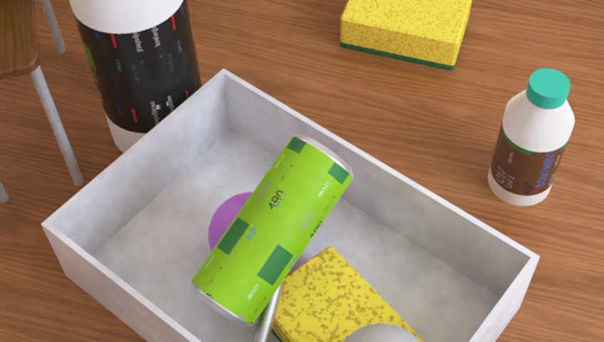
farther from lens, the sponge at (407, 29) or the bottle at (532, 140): The sponge.
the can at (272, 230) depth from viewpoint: 56.2 cm.
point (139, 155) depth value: 65.8 cm.
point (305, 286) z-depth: 62.3 cm.
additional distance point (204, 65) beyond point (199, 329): 17.4 cm.
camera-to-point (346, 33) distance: 80.1 cm.
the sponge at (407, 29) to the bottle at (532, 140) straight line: 19.6 cm.
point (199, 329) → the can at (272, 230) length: 12.3 cm.
